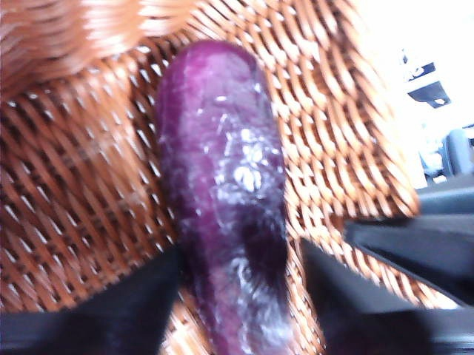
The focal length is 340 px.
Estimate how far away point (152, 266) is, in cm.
9.3
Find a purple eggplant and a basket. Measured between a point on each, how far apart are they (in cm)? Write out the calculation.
Purple eggplant: pixel (223, 169), depth ≈ 9.6 cm
Basket: pixel (86, 216), depth ≈ 12.6 cm
Difference in the image plane ≈ 5.5 cm
Depth difference = 12.6 − 9.6 = 3.0 cm
Total distance = √(difference in the image plane² + depth difference²) = √(5.5² + 3.0²) = 6.3 cm
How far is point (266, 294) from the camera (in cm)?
9.7
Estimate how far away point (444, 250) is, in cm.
12.1
